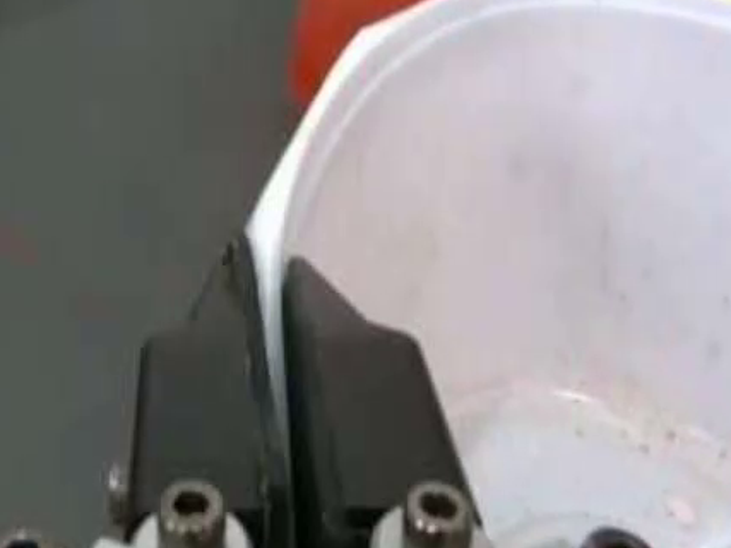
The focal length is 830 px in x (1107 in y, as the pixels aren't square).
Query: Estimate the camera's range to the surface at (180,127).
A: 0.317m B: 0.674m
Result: A
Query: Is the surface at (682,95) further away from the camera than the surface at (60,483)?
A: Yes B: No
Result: A
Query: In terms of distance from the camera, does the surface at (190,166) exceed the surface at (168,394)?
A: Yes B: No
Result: A
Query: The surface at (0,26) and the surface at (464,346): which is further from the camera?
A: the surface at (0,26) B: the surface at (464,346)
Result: A
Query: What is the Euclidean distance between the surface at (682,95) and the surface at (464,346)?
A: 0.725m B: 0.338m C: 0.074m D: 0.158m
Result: C
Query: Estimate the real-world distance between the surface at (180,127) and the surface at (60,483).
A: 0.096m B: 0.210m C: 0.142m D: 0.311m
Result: C
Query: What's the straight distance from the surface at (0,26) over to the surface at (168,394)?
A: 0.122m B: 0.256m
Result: B
